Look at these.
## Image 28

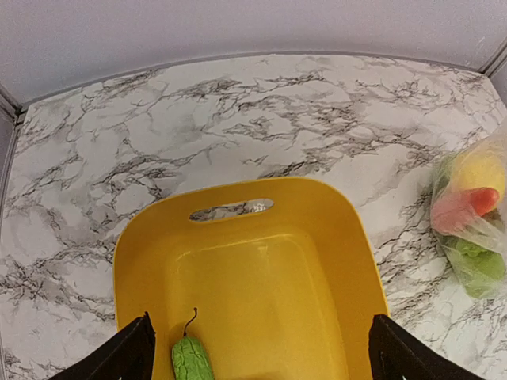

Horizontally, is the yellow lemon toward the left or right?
right
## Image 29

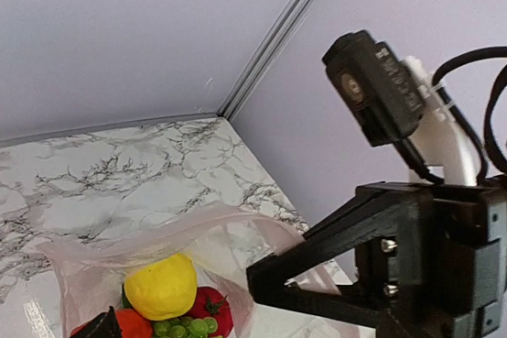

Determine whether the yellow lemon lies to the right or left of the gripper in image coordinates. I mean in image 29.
left
